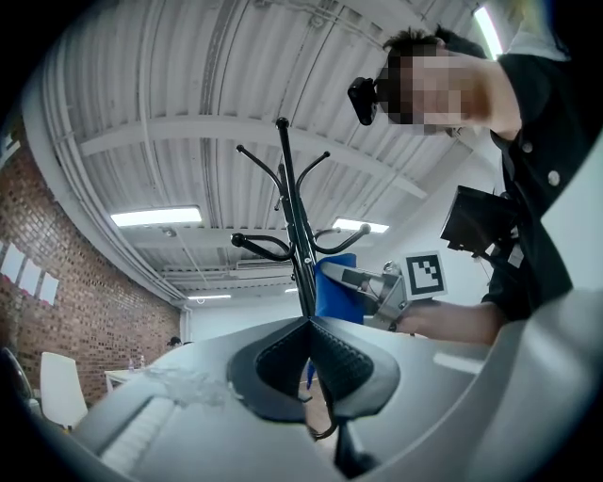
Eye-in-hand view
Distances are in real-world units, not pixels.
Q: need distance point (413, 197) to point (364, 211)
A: That's roughly 0.97 meters.
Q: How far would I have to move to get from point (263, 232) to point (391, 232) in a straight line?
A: Approximately 2.50 meters.
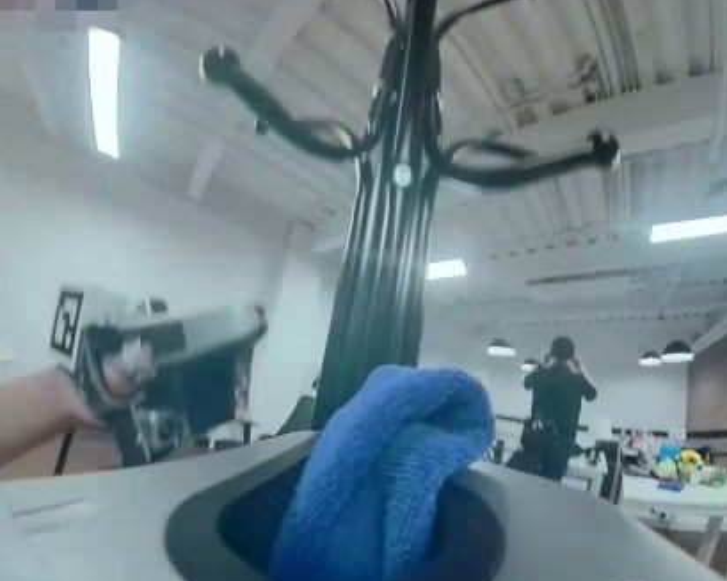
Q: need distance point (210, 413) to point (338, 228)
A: That's roughly 2.79 meters.
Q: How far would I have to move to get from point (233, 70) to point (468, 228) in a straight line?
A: Approximately 3.05 meters.
